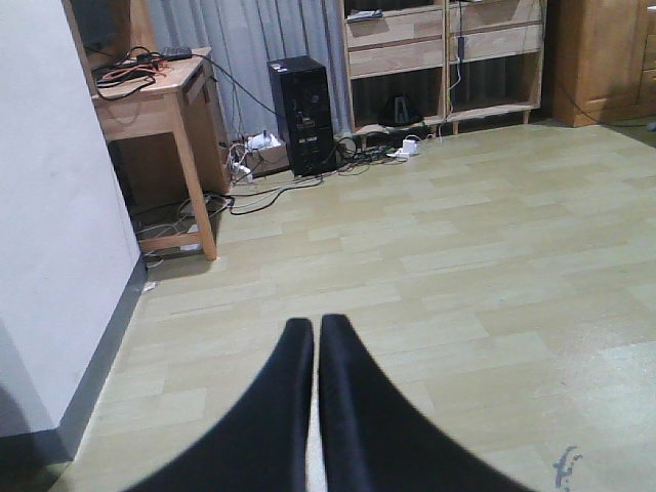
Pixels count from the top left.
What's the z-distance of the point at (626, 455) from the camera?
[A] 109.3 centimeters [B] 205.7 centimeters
A
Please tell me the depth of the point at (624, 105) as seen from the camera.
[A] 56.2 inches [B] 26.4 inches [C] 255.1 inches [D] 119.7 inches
D
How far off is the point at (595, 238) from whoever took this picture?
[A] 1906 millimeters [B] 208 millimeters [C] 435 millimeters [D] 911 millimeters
A
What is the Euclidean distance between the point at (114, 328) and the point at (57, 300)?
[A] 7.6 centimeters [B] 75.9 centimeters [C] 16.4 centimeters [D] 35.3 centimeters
D
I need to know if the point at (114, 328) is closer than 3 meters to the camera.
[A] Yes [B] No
A
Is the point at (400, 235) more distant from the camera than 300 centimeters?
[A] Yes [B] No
B
